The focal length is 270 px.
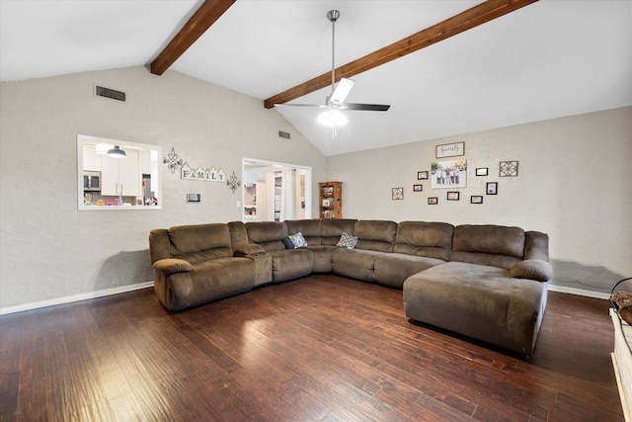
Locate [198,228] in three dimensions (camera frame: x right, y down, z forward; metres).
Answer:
(-1.73, 0.26, 4.00)

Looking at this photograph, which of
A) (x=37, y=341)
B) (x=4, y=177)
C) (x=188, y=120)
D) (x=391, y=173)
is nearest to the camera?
(x=37, y=341)

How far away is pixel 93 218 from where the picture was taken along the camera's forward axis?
376 cm

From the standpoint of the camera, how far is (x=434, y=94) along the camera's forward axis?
14.4 ft

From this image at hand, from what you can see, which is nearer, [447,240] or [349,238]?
[447,240]

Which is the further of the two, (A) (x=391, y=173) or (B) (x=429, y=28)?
(A) (x=391, y=173)

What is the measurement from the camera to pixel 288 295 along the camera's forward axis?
12.5 feet

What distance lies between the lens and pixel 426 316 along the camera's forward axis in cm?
275

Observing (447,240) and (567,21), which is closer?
(567,21)

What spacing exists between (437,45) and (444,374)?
3.68m

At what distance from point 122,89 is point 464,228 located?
553 centimetres

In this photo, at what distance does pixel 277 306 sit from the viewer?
11.0ft

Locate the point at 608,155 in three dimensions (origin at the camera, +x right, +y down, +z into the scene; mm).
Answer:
(4054, -766, 3742)

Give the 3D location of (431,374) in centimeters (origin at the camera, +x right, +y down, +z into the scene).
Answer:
(85, 121, 201)

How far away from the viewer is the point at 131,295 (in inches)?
150

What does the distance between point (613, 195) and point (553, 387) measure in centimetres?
339

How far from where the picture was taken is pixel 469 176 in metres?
4.97

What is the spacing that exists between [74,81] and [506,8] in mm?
5179

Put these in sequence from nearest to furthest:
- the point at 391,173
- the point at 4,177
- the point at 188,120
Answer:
the point at 4,177 < the point at 188,120 < the point at 391,173

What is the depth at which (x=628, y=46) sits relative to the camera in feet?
9.73

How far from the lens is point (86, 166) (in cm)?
519

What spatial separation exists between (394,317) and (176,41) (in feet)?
14.2

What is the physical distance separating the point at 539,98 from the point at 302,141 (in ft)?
15.1
